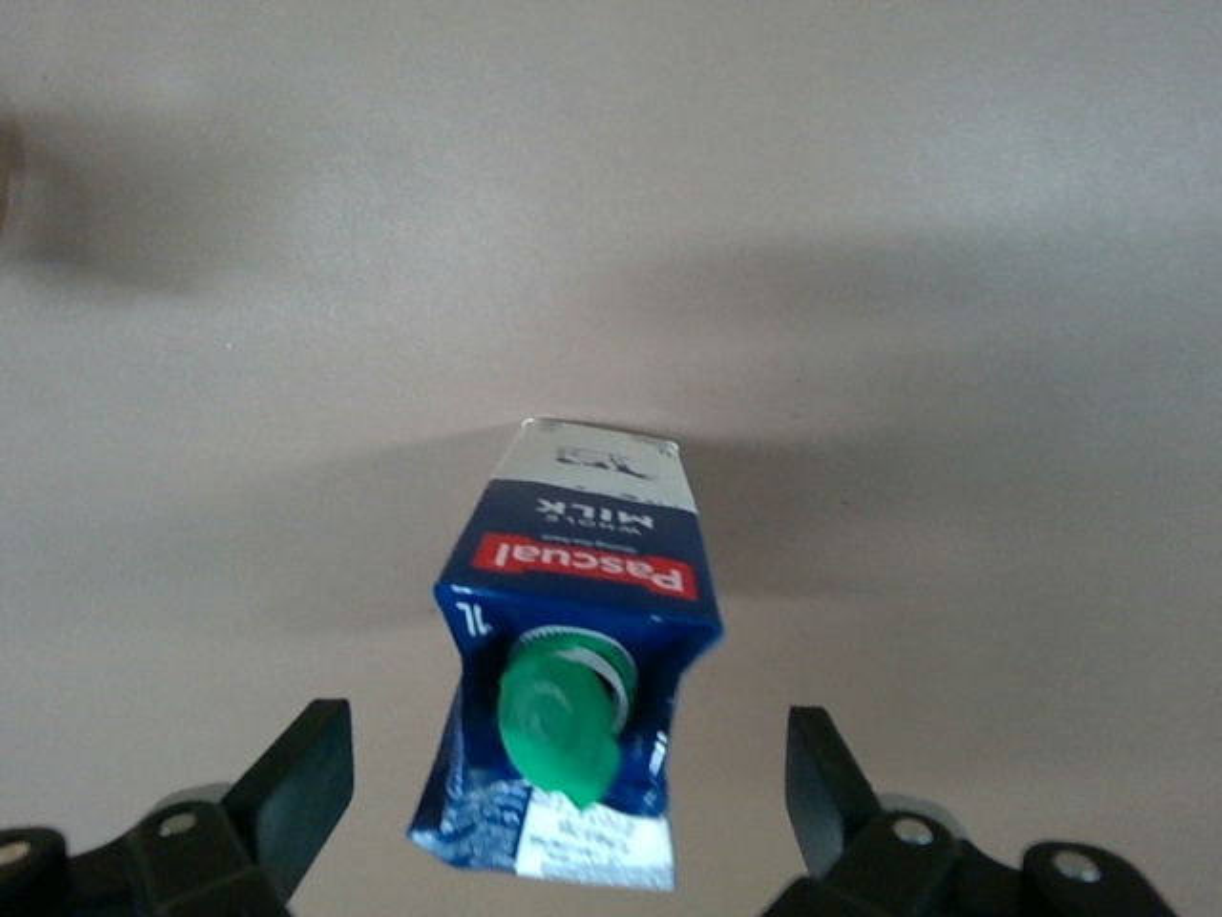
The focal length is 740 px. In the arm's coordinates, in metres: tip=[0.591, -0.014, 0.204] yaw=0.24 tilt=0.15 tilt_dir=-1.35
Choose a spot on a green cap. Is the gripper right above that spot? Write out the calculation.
Green cap: pixel (569, 679)
Going straight down, the gripper lands at: (570, 746)
Offset right in the image ~ 0.000 m
Offset up in the image ~ 0.014 m
Image right, in the arm's axes = (cos(yaw), sin(yaw)) = (cos(0.24), sin(0.24)) = (0.971, 0.238)
Image up, in the arm's axes = (-sin(yaw), cos(yaw)) = (-0.238, 0.971)
Move = offset right * image right + offset up * image up = 0.000 * (0.971, 0.238) + 0.014 * (-0.238, 0.971) = (-0.003, 0.014) m
Goal = tip + move = (0.591, -0.014) + (-0.003, 0.014) = (0.588, 0.000) m
Distance to move = sqrt((-0.003)**2 + 0.014**2) = 0.014 m
Lined up (within 0.02 m)? 0.014 < 0.02, so yes
